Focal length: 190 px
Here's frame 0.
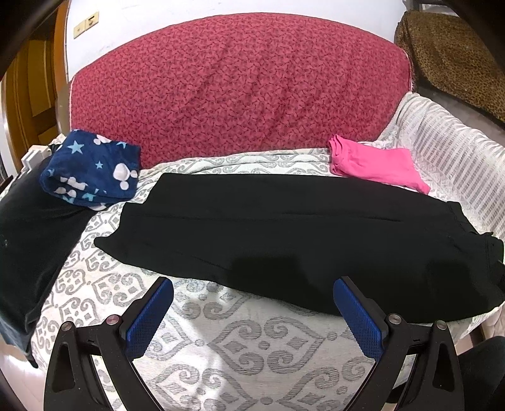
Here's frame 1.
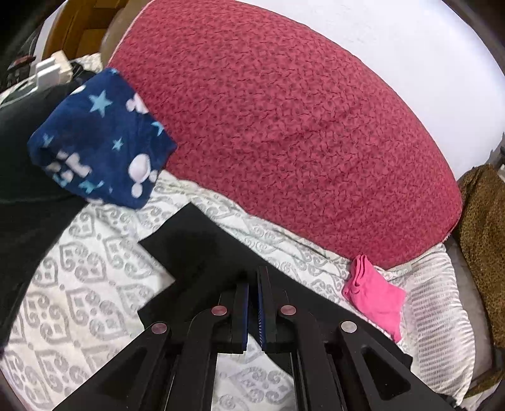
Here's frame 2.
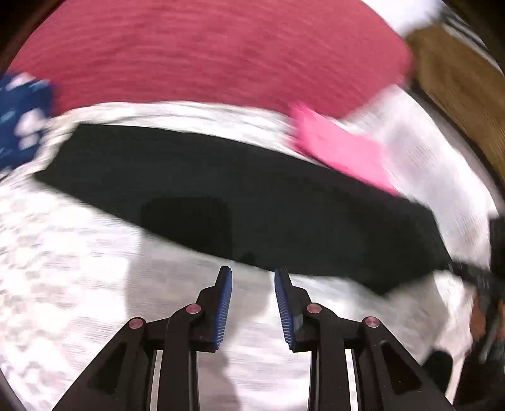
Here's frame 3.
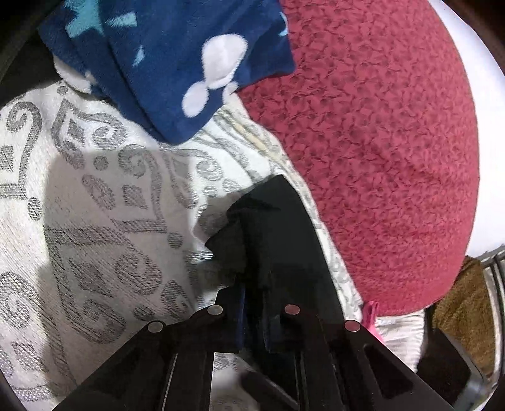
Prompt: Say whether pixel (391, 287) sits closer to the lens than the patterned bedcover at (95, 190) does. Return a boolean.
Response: false

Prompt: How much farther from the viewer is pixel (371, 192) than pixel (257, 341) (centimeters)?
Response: about 14.5 cm

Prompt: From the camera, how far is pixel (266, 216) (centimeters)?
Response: about 15.8 cm

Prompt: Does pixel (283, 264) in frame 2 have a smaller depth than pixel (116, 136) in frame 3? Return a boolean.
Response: false

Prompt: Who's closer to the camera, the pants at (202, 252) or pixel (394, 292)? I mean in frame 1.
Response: the pants at (202, 252)

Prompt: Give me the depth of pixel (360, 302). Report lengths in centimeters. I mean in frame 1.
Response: about 44.3 cm

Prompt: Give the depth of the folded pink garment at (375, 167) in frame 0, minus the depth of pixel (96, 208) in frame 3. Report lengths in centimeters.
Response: 36.9 cm

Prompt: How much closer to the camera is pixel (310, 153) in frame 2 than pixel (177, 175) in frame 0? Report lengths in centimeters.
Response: 10.3 cm

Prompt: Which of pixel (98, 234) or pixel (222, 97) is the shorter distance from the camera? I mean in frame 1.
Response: pixel (98, 234)

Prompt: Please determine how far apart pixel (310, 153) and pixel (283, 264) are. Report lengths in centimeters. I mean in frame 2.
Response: about 25.2 cm

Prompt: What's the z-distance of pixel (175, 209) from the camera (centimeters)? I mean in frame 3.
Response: about 11.4 cm

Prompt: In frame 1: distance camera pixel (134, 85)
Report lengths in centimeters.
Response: about 30.1 cm

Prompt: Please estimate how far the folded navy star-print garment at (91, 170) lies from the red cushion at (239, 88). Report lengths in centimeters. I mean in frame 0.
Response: about 44.4 cm

